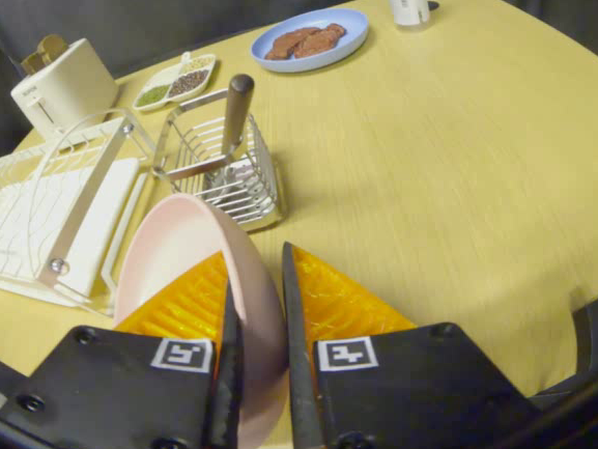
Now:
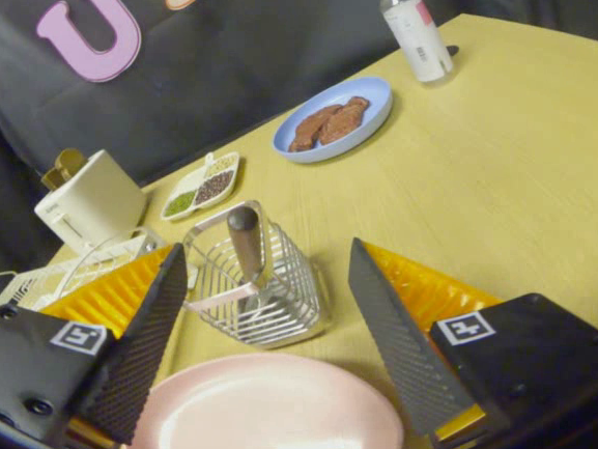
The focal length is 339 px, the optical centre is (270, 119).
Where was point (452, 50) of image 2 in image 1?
[432, 5]
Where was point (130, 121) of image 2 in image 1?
[113, 15]
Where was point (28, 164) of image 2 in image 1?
[4, 52]
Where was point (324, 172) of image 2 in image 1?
[295, 83]
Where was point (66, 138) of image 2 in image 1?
[48, 27]
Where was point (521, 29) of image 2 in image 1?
[503, 6]
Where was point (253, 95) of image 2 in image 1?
[235, 9]
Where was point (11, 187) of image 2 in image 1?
out of view
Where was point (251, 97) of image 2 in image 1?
[233, 11]
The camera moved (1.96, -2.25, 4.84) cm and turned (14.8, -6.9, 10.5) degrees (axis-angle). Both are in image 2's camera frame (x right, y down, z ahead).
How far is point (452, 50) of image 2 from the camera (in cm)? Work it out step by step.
Same point in image 1: (432, 5)
Lens distortion: too large to triangulate
Depth ≈ 52.0 cm
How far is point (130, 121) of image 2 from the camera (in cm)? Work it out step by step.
Same point in image 1: (113, 15)
Lens distortion: too large to triangulate
Depth ≈ 89.4 cm
